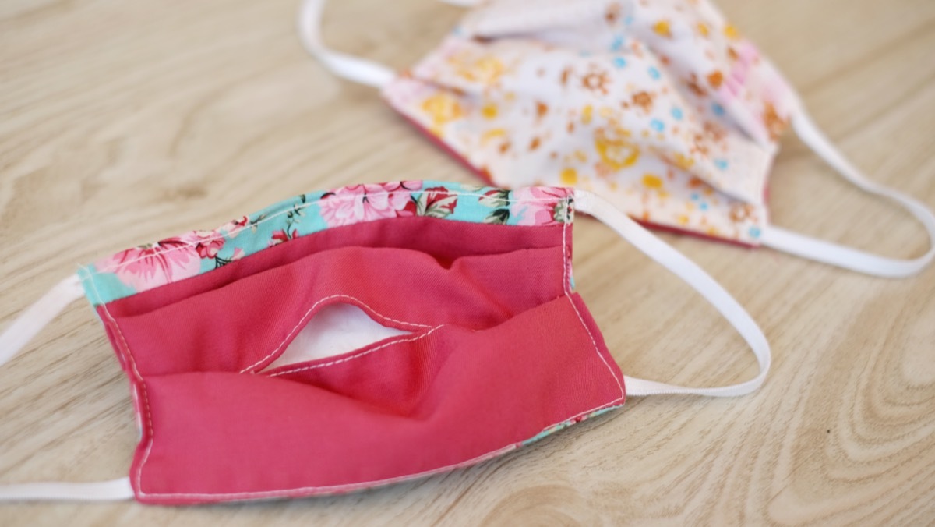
### Along whichever side is longest, how long is the teal floral trim fabric at x=310, y=222?
(A) 122 mm
(B) 55 mm
(C) 82 mm
(D) 182 mm
(D)

### depth from camera for the teal floral trim fabric at x=310, y=222
(A) 62 mm
(B) 219 mm
(C) 117 mm
(D) 411 mm
(D)

### how long the pink fabric panel at x=368, y=394 in real life
(A) 720 mm
(B) 75 mm
(C) 159 mm
(D) 338 mm
(C)

